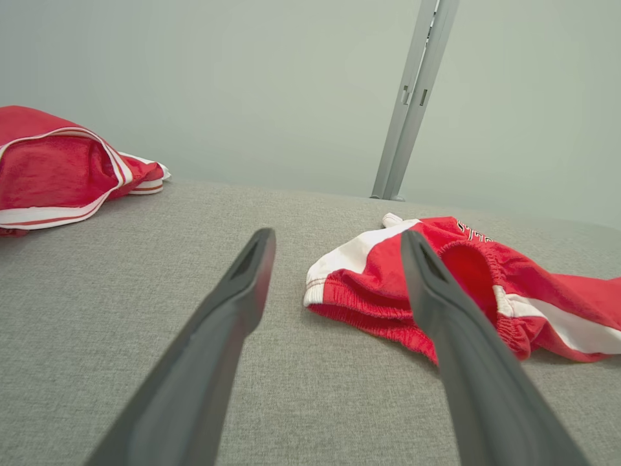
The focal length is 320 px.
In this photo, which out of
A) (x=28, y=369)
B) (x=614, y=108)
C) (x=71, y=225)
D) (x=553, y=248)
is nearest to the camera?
(x=28, y=369)

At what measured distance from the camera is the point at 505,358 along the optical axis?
0.217 feet

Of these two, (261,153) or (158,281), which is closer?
(158,281)

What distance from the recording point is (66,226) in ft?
1.00

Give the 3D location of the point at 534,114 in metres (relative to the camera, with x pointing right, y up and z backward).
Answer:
(0.525, 0.277, -0.695)

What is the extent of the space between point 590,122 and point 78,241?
1023mm

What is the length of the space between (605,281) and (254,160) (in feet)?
2.08

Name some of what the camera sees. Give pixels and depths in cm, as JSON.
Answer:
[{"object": "garment", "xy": [590, 305], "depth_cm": 23.2}]

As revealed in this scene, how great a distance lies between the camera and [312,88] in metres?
0.64

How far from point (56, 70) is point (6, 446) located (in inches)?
27.27

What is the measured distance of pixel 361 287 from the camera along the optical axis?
230mm

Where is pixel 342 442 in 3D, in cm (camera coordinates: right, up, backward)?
(1.8, -11.9, -18.1)

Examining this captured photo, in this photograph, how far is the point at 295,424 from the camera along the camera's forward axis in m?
0.18

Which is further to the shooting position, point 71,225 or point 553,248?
point 553,248

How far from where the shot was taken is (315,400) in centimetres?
19.7

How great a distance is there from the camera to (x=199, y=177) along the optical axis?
72.9cm

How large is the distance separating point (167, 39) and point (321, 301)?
609 mm

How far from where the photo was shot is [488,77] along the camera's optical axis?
0.65 m
